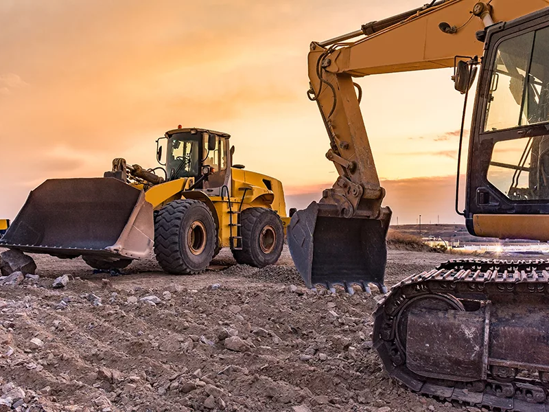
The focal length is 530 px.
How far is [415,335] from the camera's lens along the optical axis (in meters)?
3.63

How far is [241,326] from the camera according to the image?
497cm

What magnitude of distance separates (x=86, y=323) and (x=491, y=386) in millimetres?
3598

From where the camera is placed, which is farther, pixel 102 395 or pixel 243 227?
pixel 243 227

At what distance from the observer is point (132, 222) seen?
7744mm

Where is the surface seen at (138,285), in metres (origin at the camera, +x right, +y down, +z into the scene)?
(-1.92, 1.13, 7.48)

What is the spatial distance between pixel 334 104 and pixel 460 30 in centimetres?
206

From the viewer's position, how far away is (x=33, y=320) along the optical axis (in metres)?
5.06

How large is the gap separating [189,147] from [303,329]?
6318 mm

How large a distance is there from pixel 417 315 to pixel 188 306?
2911mm

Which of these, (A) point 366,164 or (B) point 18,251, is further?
(B) point 18,251

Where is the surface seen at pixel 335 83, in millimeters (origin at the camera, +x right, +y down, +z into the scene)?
(811, -1636, 7078)

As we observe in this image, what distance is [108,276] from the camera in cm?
887

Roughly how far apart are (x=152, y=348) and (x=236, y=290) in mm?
2476

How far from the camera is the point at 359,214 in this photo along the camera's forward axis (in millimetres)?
7019

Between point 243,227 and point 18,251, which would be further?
point 243,227

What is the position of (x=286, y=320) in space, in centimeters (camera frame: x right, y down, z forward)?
(12, 114, 528)

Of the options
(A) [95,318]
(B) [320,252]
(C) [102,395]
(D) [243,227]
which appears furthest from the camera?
(D) [243,227]

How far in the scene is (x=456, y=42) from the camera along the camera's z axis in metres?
5.48

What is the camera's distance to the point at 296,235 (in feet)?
23.0

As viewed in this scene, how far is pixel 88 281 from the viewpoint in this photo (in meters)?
7.15

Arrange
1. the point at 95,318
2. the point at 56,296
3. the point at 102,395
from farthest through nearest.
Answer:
the point at 56,296 > the point at 95,318 > the point at 102,395

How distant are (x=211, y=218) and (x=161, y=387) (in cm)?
606
